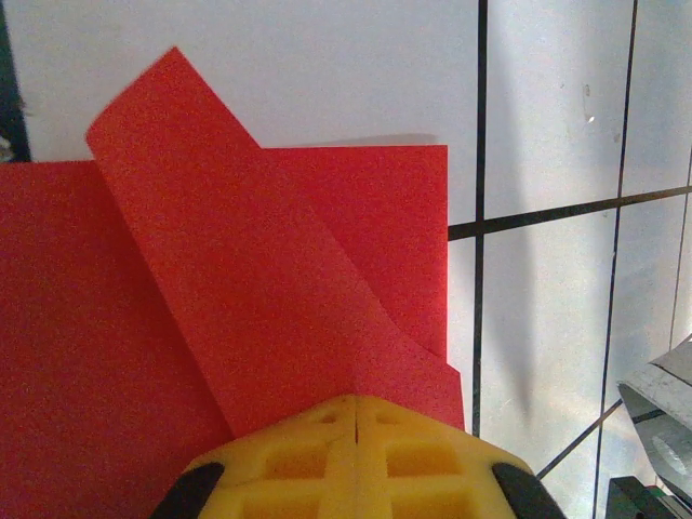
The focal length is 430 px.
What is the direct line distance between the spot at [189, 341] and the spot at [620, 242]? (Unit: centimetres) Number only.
18.7
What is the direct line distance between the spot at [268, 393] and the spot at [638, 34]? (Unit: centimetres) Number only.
19.6
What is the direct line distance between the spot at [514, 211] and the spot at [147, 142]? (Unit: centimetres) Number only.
10.3
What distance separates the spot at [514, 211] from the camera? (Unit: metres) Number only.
0.127
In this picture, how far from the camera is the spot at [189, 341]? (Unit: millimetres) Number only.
68
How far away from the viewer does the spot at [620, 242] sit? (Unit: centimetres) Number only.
18.4
